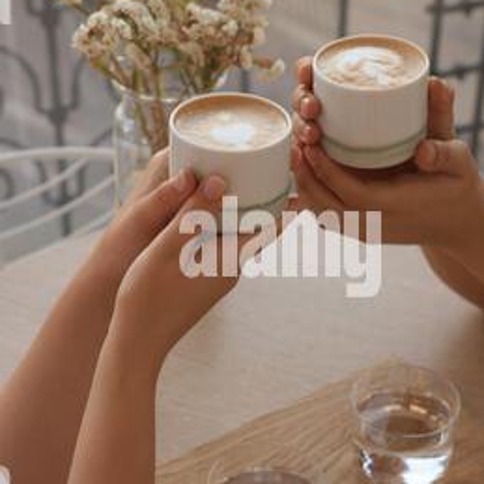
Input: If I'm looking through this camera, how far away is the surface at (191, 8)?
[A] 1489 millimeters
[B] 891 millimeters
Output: A
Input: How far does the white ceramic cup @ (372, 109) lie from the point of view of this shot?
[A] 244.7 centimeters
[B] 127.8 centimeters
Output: B
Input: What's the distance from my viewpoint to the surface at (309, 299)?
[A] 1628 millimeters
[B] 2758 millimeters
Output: A
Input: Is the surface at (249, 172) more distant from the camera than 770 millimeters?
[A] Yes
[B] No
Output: A
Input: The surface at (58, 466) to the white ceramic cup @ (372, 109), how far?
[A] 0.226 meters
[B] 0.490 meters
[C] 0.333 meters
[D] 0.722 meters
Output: C
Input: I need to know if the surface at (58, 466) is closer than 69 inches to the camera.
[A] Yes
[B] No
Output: A
